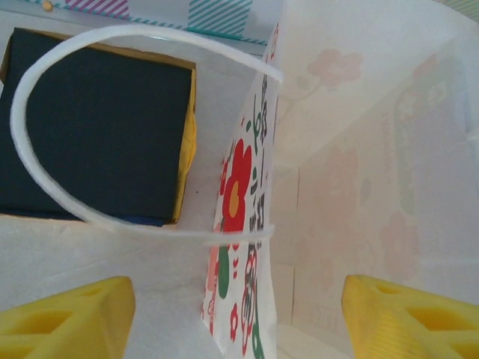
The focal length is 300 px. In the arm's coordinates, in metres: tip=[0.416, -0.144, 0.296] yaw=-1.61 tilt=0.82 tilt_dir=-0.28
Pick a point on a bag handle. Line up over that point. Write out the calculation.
Bag handle: pixel (69, 205)
Where the gripper would land: (177, 285)
Gap right in the picture: about -0.114 m
Gap up in the picture: about 0.076 m
Picture right, in the arm's axes = (cos(yaw), sin(yaw)) = (cos(-1.61), sin(-1.61)) = (-0.039, -0.999)
Picture up, in the arm's axes = (-sin(yaw), cos(yaw)) = (0.999, -0.039)
Move = gap right * picture right + gap up * picture up = -0.114 * (-0.039, -0.999) + 0.076 * (0.999, -0.039) = (0.080, 0.111) m
Target = tip + move = (0.416, -0.144) + (0.080, 0.111) = (0.496, -0.033) m
Distance to move = sqrt(0.080^2 + 0.111^2) = 0.137 m
Already lined up (within 0.02 m)? 0.137 >= 0.02, so no
